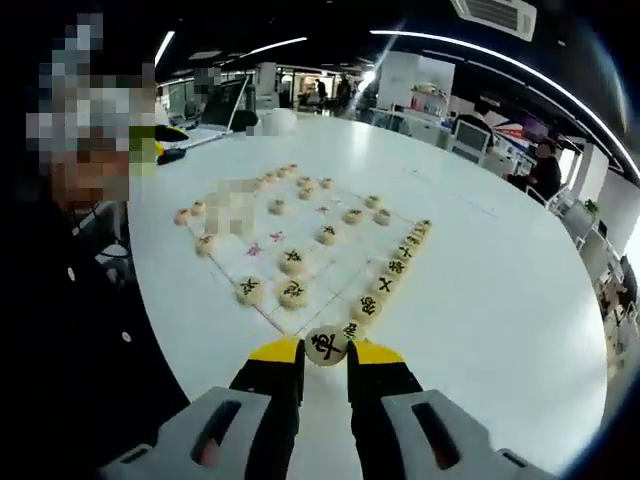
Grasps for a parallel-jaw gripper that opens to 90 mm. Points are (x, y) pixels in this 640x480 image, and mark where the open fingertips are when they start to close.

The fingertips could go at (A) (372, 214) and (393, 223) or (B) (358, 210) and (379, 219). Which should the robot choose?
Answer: A

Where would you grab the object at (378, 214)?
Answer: [[368, 214], [396, 223]]

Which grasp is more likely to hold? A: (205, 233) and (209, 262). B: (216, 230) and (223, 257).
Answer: A

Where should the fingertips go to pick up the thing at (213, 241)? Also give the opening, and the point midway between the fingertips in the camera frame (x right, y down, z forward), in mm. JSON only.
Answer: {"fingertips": [[188, 253], [223, 239]], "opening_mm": 48, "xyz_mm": [-143, 6, 225]}

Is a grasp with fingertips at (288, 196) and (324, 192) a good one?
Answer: Yes

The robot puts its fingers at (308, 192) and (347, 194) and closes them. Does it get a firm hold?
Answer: No

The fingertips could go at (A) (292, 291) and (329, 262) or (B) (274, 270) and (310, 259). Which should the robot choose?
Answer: B

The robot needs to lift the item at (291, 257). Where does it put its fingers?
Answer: [[269, 264], [313, 263]]

